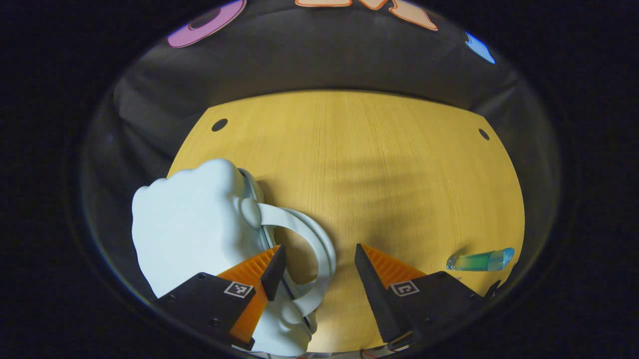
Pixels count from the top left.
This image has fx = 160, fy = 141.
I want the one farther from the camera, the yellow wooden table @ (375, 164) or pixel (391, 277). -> yellow wooden table @ (375, 164)
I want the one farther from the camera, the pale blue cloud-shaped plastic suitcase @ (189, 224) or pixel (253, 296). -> pale blue cloud-shaped plastic suitcase @ (189, 224)
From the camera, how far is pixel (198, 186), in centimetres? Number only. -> 13
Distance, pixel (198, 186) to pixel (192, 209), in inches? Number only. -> 1
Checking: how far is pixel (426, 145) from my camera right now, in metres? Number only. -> 0.28
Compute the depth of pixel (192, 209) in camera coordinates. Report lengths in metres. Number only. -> 0.12
